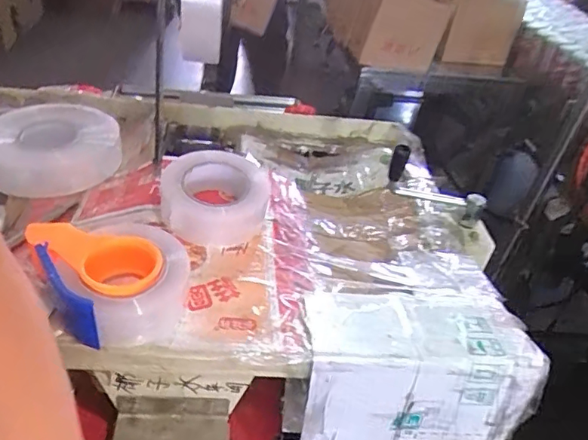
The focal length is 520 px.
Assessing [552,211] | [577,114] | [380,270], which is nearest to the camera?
[380,270]

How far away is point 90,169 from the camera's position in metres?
0.710

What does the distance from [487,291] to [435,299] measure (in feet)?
0.233

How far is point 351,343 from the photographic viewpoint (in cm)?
51.6

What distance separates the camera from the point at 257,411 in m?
0.660

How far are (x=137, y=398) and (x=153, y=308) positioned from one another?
11.6cm

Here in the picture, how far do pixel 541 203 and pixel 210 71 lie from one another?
1096 mm

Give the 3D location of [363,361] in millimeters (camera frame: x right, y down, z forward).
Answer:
(65, 134, 503)

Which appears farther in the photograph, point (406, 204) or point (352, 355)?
point (406, 204)

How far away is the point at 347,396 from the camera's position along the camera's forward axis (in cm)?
52.3

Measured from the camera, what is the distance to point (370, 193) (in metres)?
0.794

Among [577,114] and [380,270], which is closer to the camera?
[380,270]

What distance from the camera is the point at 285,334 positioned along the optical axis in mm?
512

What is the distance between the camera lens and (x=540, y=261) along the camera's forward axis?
4.176 feet

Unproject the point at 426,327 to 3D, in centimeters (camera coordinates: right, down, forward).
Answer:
(13.4, 10.9, 54.4)

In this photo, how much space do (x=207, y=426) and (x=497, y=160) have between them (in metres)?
1.072

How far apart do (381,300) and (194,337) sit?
0.679ft

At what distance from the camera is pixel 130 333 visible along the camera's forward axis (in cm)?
47.5

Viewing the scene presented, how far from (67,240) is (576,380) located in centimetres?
133.5

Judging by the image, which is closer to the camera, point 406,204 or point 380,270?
point 380,270

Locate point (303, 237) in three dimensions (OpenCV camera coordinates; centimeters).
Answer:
(1.1, 2.2, 64.2)

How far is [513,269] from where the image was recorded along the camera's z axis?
1313 millimetres

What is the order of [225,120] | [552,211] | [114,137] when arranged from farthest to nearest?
[552,211], [225,120], [114,137]
